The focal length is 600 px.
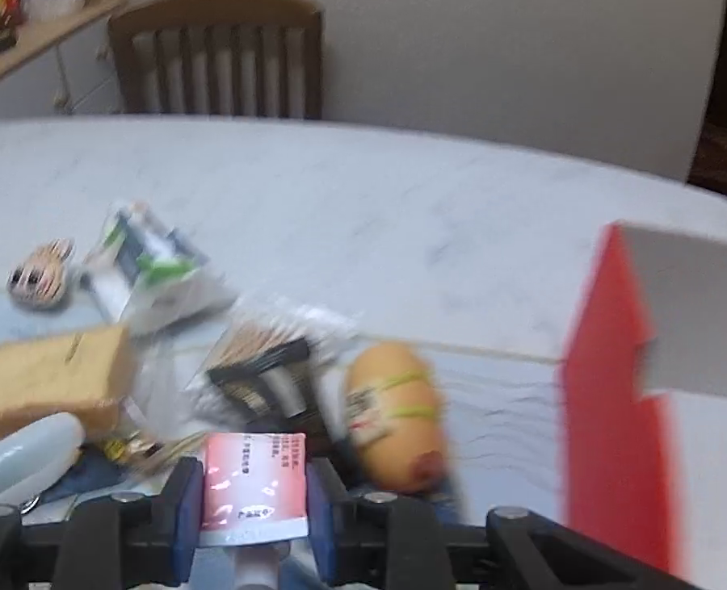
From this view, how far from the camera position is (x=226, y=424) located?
307mm

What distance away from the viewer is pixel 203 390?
12.17 inches

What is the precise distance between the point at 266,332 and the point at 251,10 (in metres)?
0.925

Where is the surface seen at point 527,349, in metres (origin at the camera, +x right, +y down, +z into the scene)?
(0.103, 0.033, 0.366)

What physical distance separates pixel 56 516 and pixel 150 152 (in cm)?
39.6

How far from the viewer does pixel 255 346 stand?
0.335m

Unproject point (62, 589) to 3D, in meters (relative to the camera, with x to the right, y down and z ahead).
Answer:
(-0.035, 0.035, 0.059)

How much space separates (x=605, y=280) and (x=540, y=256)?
17.1cm

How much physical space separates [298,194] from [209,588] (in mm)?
335

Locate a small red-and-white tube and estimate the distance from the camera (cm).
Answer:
(257, 487), 12.7 cm

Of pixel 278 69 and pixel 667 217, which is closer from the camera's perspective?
pixel 667 217

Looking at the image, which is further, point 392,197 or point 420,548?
point 392,197

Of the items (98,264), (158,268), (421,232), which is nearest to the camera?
(158,268)

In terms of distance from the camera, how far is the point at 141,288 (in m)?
0.337

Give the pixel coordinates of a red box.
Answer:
[673,426]

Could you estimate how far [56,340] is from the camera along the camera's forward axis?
1.020ft

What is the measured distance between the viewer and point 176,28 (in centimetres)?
109.4

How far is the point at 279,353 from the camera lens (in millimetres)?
293

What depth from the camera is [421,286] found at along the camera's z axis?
16.03 inches

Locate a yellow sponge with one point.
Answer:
(43, 382)
